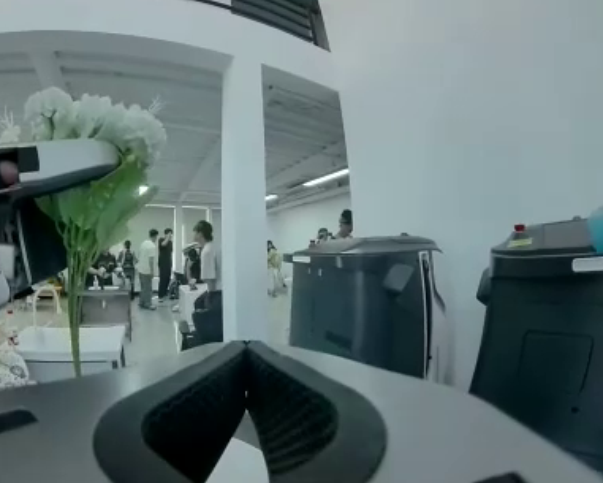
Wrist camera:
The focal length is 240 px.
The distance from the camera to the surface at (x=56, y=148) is 98 millimetres.
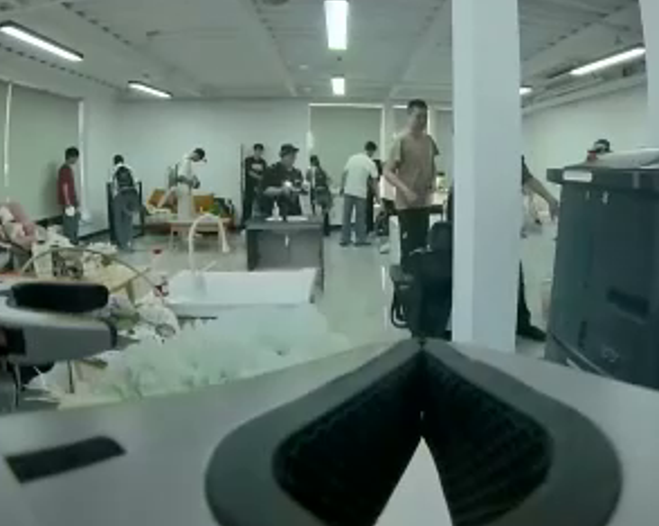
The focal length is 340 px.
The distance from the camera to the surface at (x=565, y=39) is 2702 millimetres.
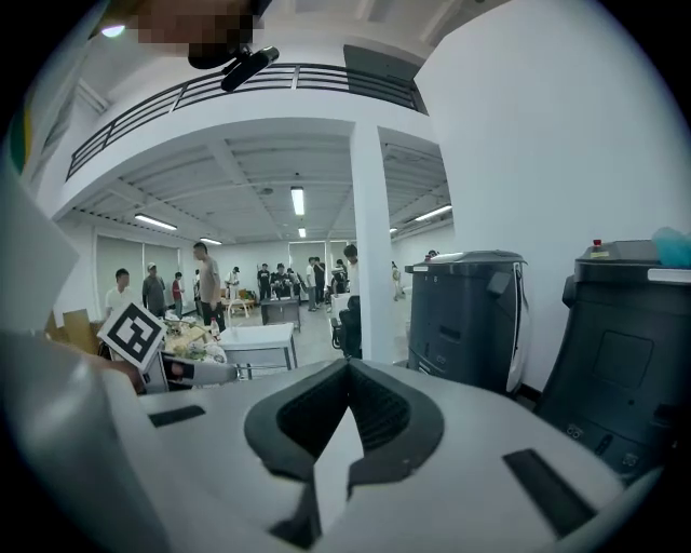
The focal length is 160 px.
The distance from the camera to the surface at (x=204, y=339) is 1455 millimetres.
